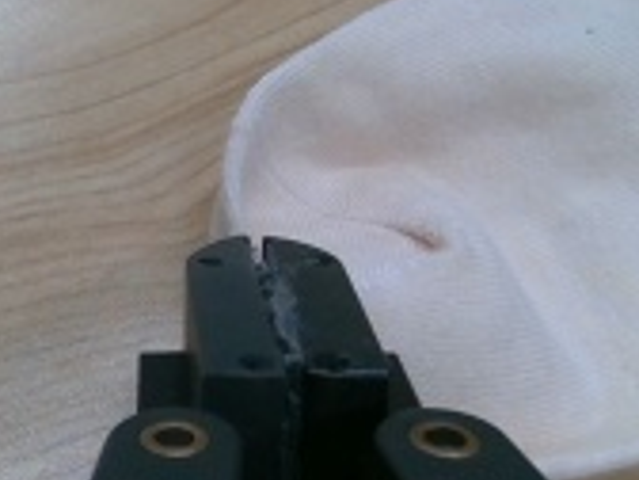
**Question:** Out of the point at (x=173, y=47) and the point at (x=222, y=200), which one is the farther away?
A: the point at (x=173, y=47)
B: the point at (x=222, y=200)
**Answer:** A

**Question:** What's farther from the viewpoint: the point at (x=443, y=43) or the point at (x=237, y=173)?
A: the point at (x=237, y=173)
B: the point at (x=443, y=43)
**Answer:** B

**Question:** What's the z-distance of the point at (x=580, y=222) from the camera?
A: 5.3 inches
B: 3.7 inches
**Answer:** A

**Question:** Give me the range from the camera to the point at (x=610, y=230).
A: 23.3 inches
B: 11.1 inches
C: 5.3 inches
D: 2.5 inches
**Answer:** C

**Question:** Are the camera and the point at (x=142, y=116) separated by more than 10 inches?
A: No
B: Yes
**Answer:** A

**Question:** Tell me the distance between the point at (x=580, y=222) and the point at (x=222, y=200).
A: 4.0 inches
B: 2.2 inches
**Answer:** B

